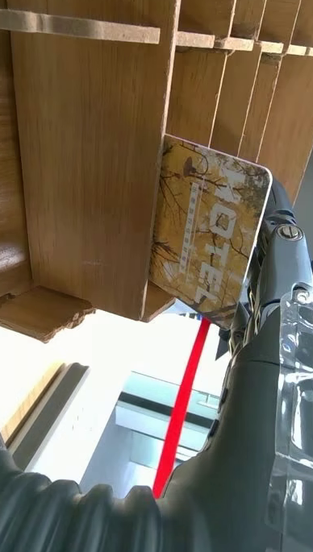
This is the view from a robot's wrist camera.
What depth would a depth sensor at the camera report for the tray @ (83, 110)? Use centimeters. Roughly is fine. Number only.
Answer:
11
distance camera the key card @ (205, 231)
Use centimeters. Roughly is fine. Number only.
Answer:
11
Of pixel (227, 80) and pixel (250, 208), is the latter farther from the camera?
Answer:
No.
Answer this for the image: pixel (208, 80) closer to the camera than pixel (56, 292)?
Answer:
Yes.
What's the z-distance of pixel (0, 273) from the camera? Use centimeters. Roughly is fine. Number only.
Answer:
14
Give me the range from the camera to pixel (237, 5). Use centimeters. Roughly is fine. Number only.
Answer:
12
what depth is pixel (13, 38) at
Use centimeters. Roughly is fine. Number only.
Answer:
10
